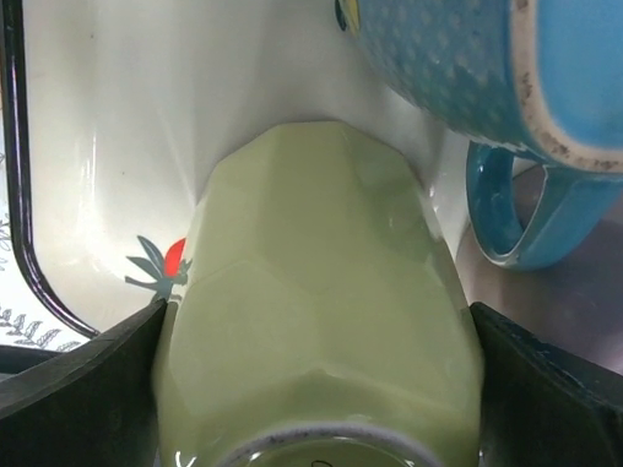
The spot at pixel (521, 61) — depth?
0.068 metres or so.
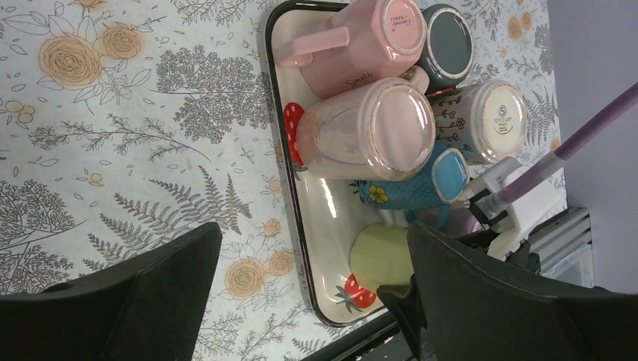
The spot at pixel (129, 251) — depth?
0.275 metres or so.
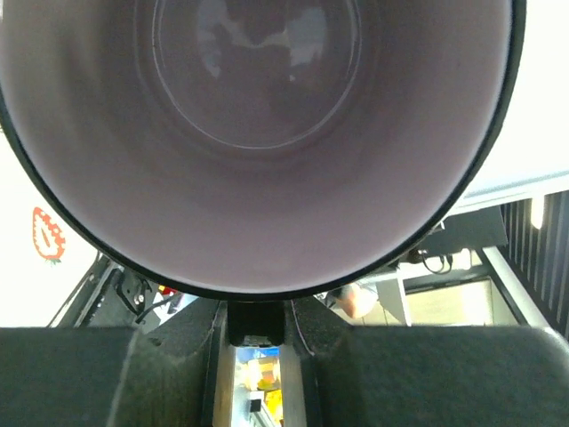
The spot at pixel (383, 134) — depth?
0.106 metres or so.
